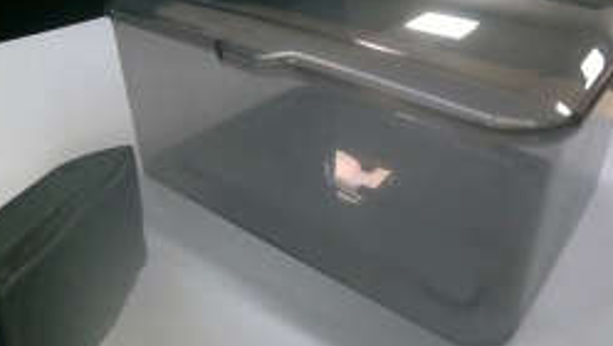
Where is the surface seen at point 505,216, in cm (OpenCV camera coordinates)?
(6.6, 1.4, 17.5)

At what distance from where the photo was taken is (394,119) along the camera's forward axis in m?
0.181

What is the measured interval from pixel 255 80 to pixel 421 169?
0.079m

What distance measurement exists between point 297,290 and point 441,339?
0.209 feet

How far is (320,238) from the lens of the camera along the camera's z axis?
236 millimetres

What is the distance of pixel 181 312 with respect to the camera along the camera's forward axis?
232 mm

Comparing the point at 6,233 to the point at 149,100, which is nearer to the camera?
the point at 6,233

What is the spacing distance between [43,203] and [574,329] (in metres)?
0.208

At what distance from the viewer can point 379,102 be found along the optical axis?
18.0cm

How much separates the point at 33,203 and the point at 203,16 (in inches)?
6.96

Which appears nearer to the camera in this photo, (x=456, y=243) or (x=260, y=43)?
(x=456, y=243)

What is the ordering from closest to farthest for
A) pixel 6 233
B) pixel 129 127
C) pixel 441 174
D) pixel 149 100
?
pixel 6 233, pixel 441 174, pixel 149 100, pixel 129 127

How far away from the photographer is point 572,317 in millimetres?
219

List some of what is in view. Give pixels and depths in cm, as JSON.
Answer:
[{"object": "box", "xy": [372, 166], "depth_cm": 19.8}, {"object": "glossy lid", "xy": [409, 38], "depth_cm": 20.3}]

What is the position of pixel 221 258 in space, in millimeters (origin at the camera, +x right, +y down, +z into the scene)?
(-39, 39, 258)

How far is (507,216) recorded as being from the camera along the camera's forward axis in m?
0.175

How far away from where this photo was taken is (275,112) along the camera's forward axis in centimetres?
22.0

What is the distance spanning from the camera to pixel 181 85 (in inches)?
10.04
